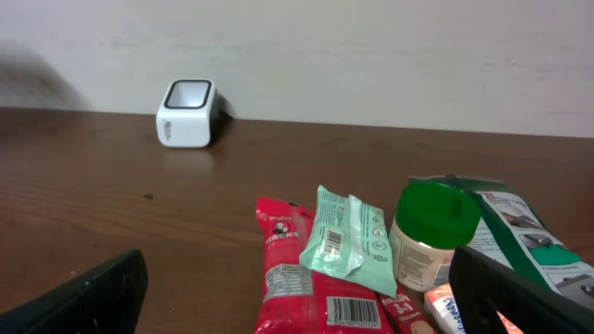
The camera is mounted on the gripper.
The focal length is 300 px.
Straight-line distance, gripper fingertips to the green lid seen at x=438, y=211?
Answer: Approximately 19.5 centimetres
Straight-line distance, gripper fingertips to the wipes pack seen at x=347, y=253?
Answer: Approximately 16.7 centimetres
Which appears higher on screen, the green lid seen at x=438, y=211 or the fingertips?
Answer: The green lid seen at x=438, y=211
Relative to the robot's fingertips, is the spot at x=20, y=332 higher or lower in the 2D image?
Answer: Lower
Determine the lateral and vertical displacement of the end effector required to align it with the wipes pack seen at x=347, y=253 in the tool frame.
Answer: Right: 4.4 centimetres; down: 10.0 centimetres
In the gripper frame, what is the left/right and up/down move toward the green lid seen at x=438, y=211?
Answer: Right: 11.9 centimetres; down: 6.7 centimetres
